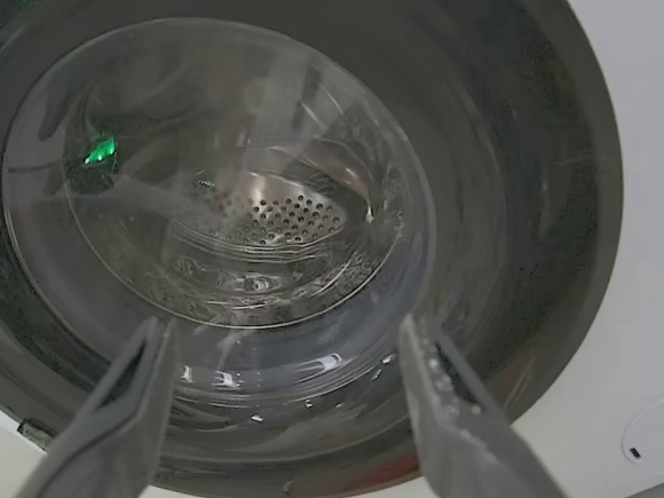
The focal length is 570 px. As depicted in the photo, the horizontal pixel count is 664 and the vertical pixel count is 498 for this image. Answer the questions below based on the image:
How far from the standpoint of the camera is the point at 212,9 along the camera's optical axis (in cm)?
31.6

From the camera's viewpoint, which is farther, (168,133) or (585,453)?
(585,453)

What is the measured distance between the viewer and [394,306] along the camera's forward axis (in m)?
0.44

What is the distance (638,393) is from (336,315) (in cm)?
26.7

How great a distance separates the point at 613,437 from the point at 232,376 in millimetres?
348

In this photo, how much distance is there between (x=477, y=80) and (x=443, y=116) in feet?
0.09

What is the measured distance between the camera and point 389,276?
0.44 metres

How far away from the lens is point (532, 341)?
0.40 meters

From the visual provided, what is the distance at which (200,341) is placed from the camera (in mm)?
485

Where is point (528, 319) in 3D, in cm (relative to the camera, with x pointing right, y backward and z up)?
(13.3, -39.6, -4.9)

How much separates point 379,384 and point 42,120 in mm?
308

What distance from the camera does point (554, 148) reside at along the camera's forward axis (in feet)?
1.10

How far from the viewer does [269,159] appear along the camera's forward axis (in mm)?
422

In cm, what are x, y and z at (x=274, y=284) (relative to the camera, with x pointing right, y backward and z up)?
(-5.0, -47.3, -2.9)

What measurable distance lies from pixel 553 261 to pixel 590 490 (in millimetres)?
313

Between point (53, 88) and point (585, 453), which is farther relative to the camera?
point (585, 453)

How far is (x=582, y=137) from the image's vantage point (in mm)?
328

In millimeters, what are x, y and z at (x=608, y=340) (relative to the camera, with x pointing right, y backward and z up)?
(217, -461, -73)

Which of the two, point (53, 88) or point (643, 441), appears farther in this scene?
point (643, 441)

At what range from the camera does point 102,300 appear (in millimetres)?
452

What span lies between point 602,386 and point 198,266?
1.160ft
